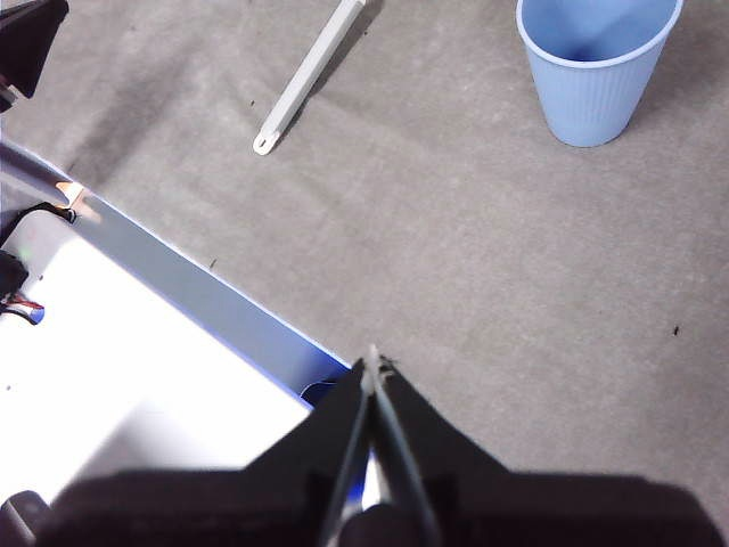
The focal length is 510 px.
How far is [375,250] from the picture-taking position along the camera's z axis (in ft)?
1.318

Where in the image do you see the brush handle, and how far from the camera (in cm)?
[305, 78], 45.4 cm

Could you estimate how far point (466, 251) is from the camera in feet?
1.237

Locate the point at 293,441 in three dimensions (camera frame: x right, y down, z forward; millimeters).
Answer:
(-14, 29, 88)

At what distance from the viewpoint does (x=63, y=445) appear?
44.6 centimetres

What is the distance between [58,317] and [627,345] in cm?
48.5

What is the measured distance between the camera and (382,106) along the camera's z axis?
43.6 cm

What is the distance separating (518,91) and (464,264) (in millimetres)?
144

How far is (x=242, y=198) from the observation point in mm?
457

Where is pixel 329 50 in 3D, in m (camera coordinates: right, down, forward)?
(-0.039, -0.199, 0.463)

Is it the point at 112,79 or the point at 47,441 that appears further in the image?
the point at 112,79

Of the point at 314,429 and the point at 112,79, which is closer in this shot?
the point at 314,429

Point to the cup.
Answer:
(595, 63)

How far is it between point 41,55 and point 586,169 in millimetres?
433

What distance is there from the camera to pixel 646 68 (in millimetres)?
280

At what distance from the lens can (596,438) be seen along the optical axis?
317mm

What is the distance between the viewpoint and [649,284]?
0.331m

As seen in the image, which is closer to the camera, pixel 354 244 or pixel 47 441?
pixel 354 244

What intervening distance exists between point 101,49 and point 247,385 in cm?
43.1
